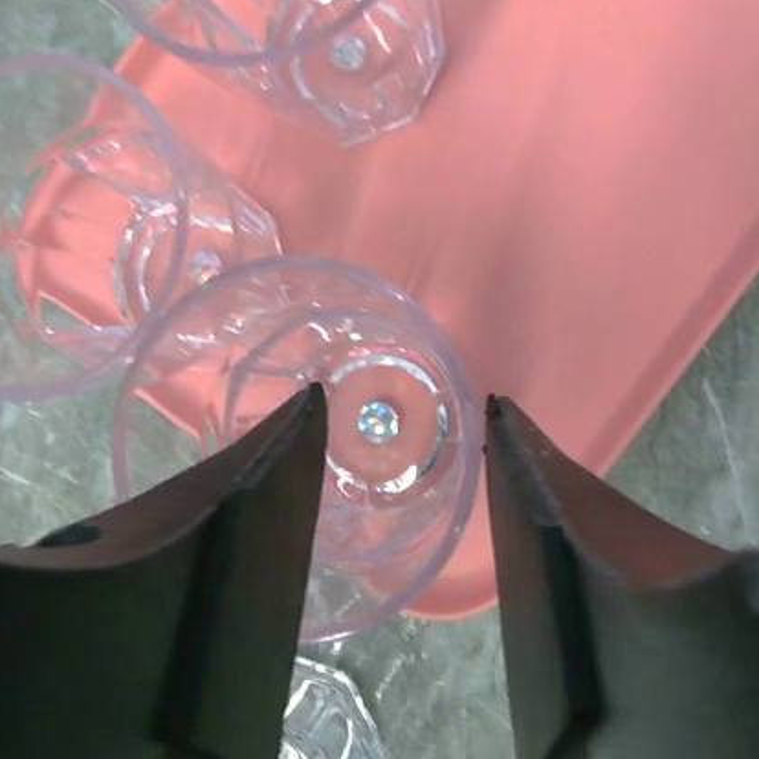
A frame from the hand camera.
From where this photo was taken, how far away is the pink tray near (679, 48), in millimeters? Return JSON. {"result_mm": 237}
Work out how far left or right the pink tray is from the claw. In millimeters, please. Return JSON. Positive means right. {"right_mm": 85}
